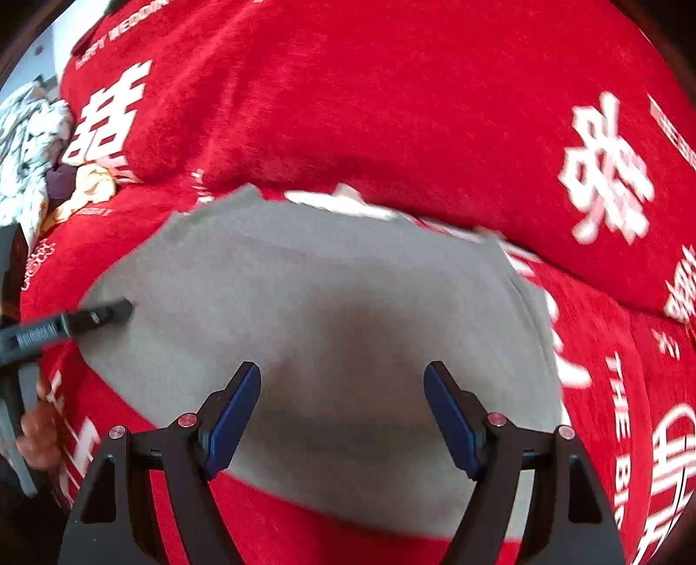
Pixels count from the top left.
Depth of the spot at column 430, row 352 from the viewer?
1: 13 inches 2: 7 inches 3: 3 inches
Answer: 2
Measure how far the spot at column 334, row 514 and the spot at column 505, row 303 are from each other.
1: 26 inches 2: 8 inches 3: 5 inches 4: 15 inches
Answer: 2
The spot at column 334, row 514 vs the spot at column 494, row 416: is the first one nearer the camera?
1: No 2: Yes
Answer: 1
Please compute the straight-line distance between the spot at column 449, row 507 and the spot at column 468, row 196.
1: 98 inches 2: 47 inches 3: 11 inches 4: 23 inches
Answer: 3
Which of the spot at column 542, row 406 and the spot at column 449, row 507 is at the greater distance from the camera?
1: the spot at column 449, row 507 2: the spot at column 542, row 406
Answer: 2
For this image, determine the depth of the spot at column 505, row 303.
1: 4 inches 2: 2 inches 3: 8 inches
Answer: 3
